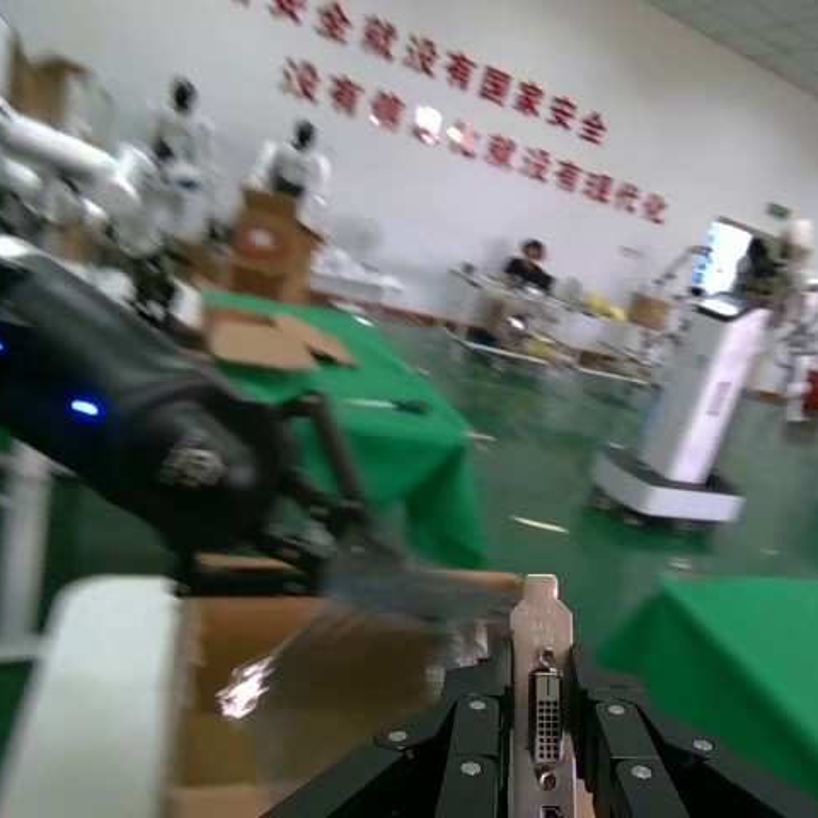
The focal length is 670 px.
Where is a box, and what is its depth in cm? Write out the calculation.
Pixel: (271, 264)
Edges: (233, 240), (313, 252)
Size in pixels = √((313 - 233)² + (252 - 240)²) = 81 px
Real size ≈ 39.7 cm
Distance = focal length × real size / size in pixels = 670 × 39.7 / 81 = 328.4 cm
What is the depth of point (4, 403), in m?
0.274
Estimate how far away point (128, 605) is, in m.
0.711
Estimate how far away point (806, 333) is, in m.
3.116
